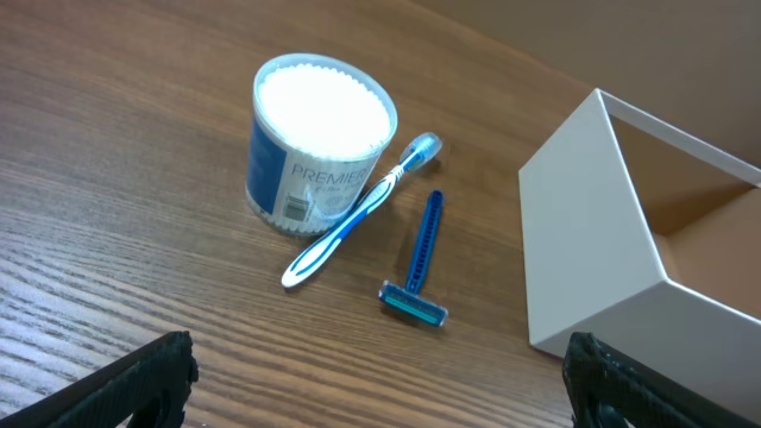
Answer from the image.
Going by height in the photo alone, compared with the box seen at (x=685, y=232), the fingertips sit lower.
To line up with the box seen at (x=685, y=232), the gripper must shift right.
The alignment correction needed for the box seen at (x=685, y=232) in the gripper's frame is 30.7 centimetres to the right and 11.3 centimetres down.
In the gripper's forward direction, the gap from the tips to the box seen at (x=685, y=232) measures 26.9 centimetres.
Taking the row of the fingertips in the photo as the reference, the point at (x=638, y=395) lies below it.
